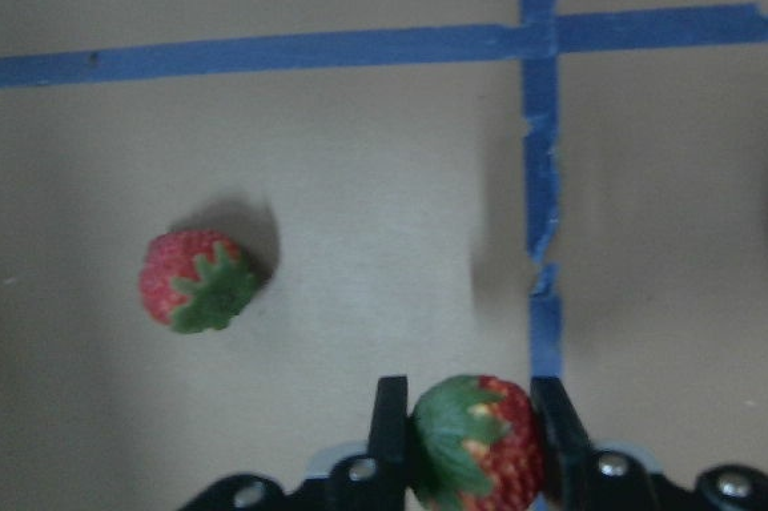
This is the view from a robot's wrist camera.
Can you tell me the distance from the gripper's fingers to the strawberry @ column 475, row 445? Around 3.7 cm
